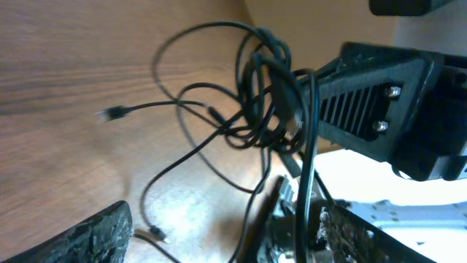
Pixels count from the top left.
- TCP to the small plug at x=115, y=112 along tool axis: 7.6 inches
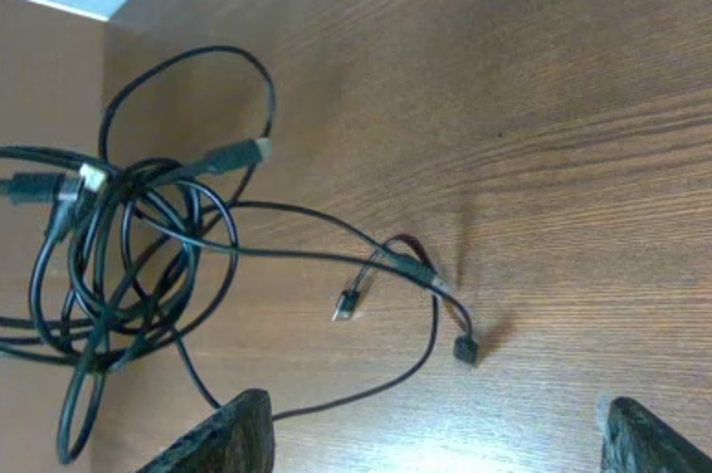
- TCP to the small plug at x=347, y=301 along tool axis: 13.1 inches
